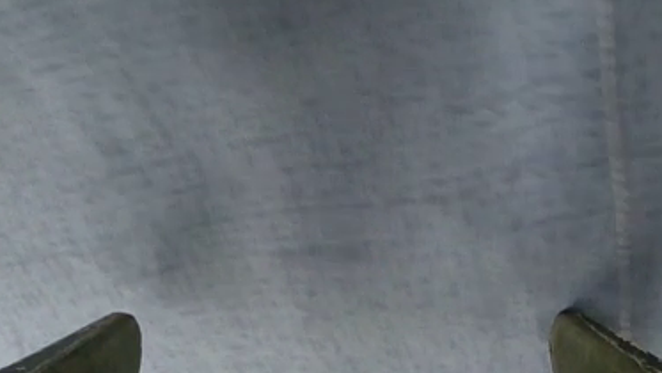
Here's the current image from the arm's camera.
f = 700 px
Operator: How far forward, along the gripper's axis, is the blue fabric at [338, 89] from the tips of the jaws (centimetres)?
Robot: 1.5 cm.
